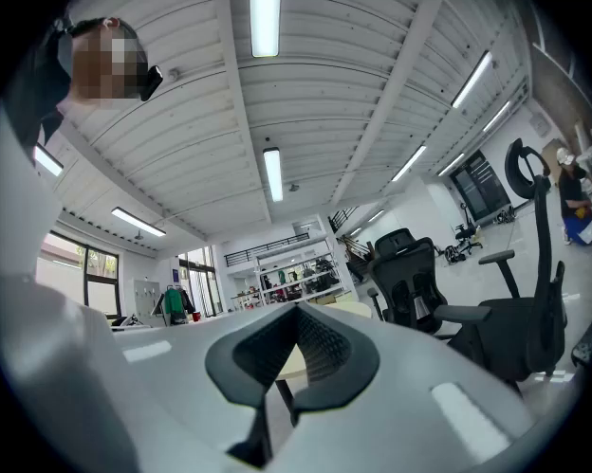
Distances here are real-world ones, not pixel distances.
A straight line from the spot at pixel column 364, row 173 to the spot at pixel column 402, row 155 would be 1.13 metres long.
A straight line from the spot at pixel column 313, row 300 to the spot at pixel column 373, row 271 would be 2.31 metres long.
A straight line from the spot at pixel column 334, row 180 to the spot at pixel column 194, row 155 would be 2.79 metres long.
The range from the camera to the spot at pixel column 402, row 155 is 2.73 metres.
The z-distance from the camera to the spot at pixel column 194, row 155 is 1.51 metres.
The photo places the spot at pixel column 373, row 271 at a depth of 0.92 metres.
Comparing how far the spot at pixel column 364, row 173 and the spot at pixel column 385, row 133 are from the camera, the farther is the spot at pixel column 364, row 173.
From the lens, the spot at pixel column 313, row 300 is about 2.92 metres away.
